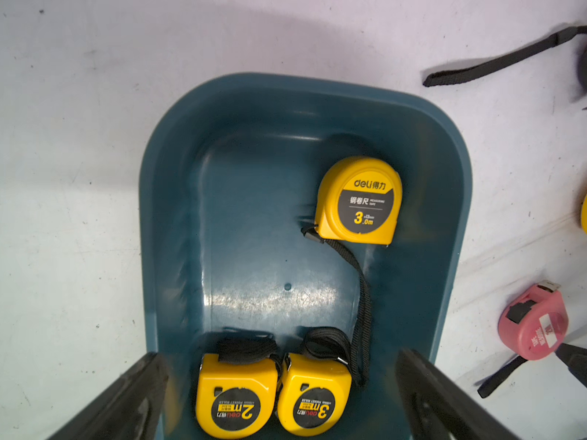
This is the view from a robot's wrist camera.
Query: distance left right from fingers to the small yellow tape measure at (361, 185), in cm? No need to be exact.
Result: 6 centimetres to the right, approximately.
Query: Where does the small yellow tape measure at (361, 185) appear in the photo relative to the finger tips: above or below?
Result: In the photo, the small yellow tape measure at (361, 185) is above the finger tips.
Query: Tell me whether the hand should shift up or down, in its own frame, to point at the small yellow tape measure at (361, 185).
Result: Go up.
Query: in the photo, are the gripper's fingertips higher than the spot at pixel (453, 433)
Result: Yes.
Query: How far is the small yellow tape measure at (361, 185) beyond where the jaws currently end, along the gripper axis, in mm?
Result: About 86 millimetres along the axis.
